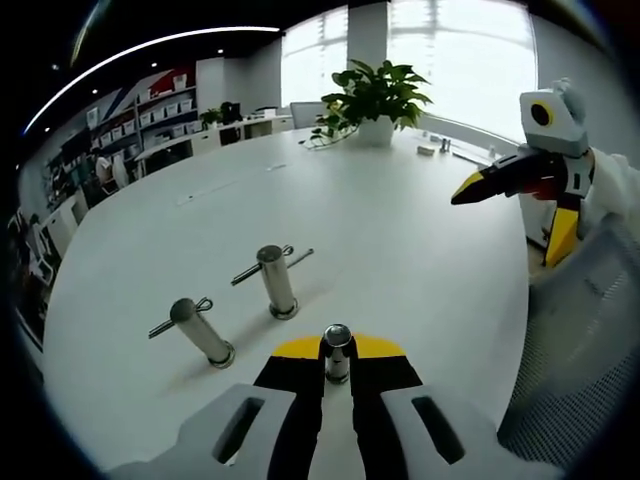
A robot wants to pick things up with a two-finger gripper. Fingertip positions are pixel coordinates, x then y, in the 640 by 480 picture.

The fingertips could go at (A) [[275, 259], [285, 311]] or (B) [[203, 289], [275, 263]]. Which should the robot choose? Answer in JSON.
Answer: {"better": "A", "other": "slips"}

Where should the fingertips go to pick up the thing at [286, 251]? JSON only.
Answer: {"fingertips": [[229, 302], [308, 271]]}

